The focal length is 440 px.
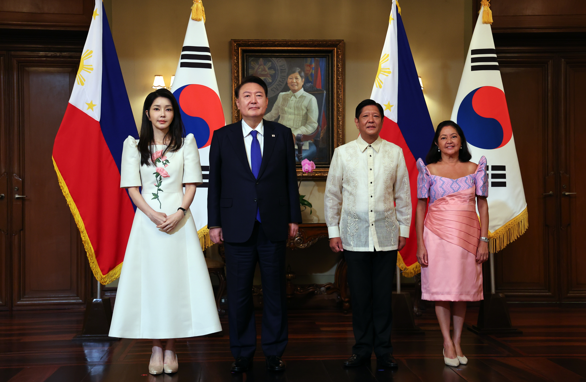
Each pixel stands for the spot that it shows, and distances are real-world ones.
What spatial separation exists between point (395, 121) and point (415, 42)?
143 centimetres

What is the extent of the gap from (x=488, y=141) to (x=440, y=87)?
120 centimetres

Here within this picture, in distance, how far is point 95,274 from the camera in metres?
3.12

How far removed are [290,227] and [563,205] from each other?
3.56 metres

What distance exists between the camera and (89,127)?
10.5ft

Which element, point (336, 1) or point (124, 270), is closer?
point (124, 270)

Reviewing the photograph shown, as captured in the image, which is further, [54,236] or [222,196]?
[54,236]

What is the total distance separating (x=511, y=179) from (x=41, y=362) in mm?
3582

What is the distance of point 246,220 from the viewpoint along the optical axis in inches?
93.3

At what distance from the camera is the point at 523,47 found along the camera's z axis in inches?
182

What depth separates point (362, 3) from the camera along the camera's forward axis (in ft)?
14.9

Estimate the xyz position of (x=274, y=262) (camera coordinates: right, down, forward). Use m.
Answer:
(-0.10, 0.39, 2.43)

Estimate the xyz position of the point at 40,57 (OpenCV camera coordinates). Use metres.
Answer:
(-2.56, -1.35, 4.47)

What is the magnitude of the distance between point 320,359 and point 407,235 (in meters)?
0.93

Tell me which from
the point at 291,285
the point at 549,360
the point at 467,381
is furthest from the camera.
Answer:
the point at 291,285

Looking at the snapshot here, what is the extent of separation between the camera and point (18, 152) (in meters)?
4.43

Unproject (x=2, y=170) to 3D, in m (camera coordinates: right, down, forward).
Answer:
(-2.91, -0.20, 4.42)

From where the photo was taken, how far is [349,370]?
247 cm

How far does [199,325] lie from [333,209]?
0.99 meters

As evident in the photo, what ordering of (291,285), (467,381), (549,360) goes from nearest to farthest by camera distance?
(467,381), (549,360), (291,285)

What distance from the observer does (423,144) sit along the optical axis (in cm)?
363

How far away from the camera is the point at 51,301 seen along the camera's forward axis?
441cm

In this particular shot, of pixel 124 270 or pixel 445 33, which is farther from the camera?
pixel 445 33
